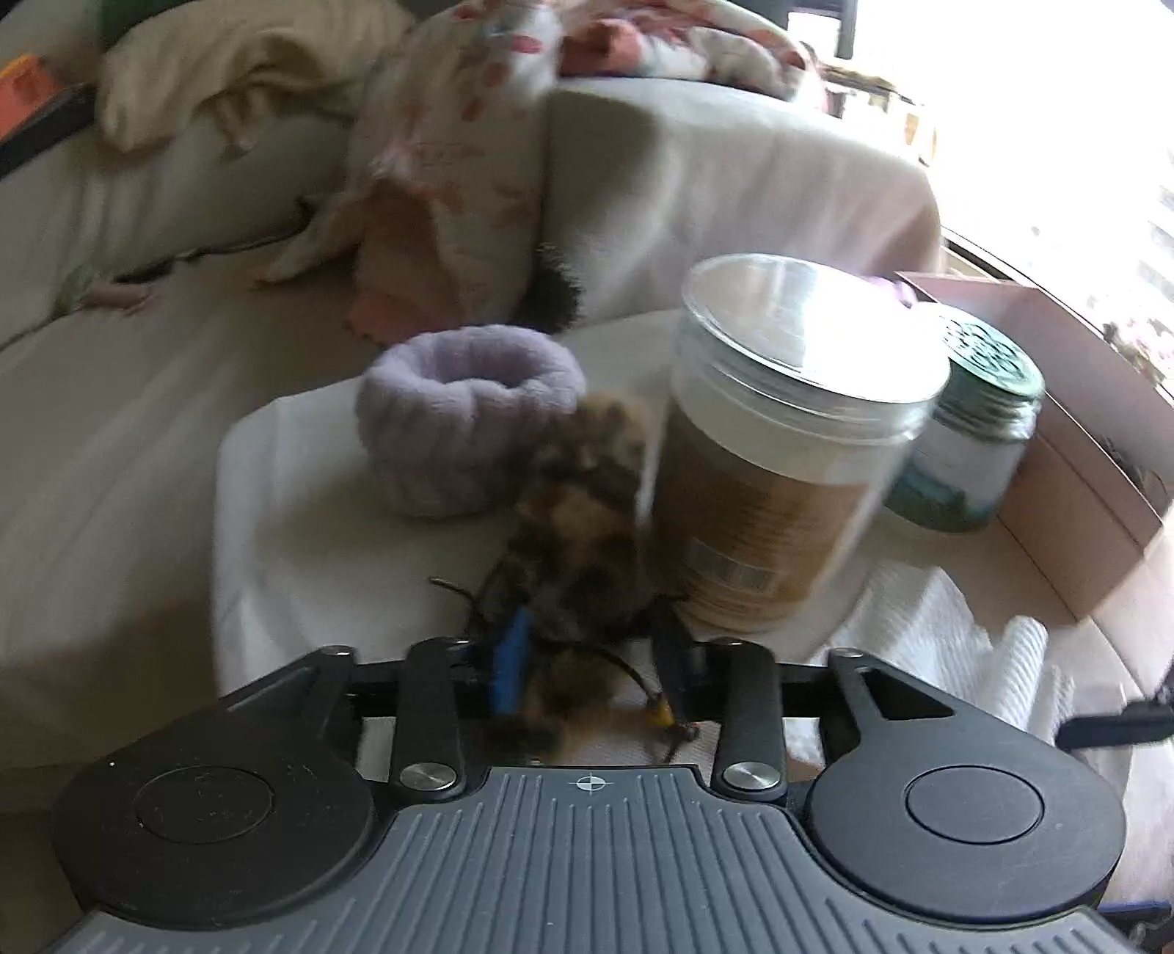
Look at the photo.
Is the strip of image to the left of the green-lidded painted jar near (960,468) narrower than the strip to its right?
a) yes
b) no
b)
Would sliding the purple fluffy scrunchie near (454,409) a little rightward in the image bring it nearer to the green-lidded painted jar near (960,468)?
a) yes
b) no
a)
